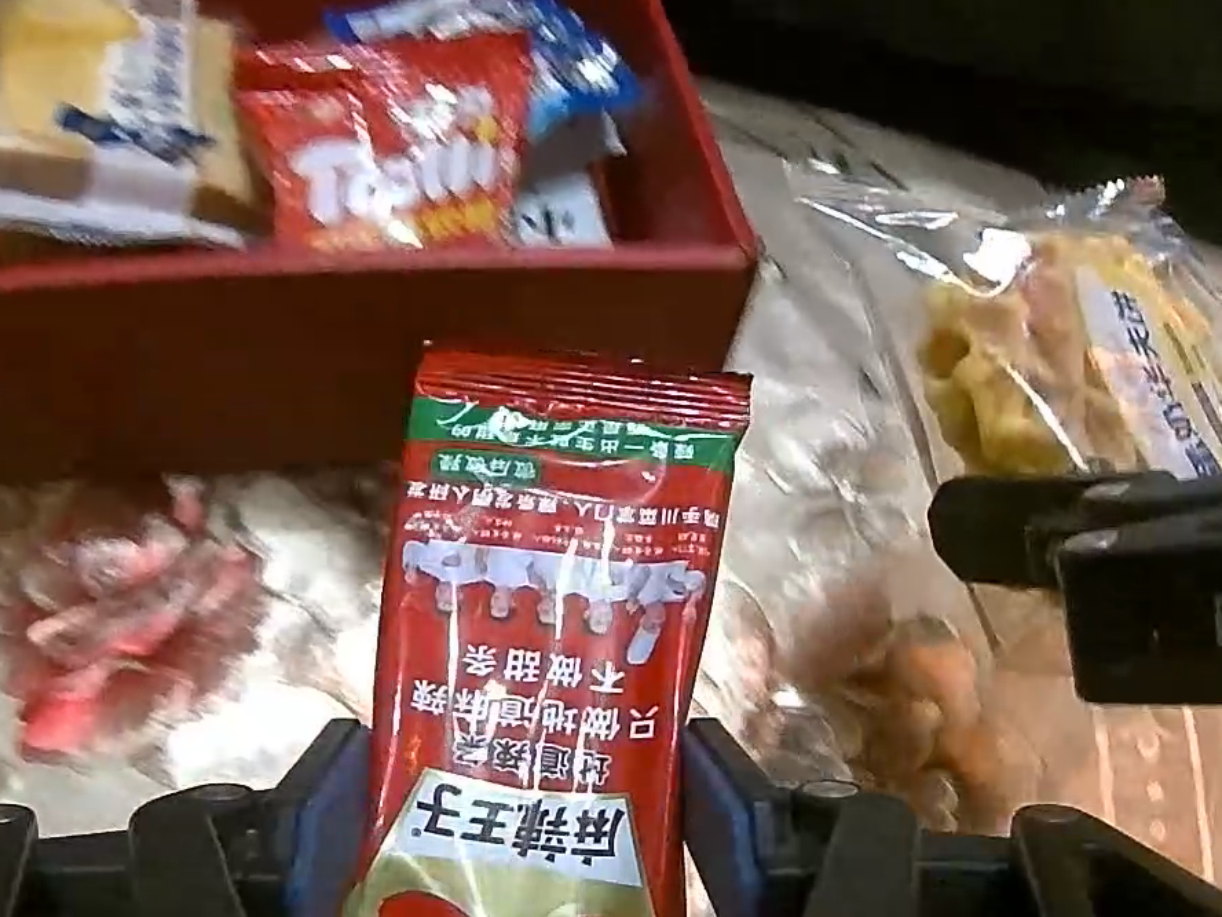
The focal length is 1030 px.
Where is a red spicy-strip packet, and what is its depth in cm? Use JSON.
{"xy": [556, 682], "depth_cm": 15.5}
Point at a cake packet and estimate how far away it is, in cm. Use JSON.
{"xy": [95, 131], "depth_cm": 23.1}
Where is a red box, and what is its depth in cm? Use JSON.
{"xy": [178, 365], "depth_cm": 21.4}
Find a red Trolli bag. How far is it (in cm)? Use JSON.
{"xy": [398, 159], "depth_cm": 24.7}
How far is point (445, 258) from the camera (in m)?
0.201
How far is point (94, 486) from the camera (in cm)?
24.1
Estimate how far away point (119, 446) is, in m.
0.234
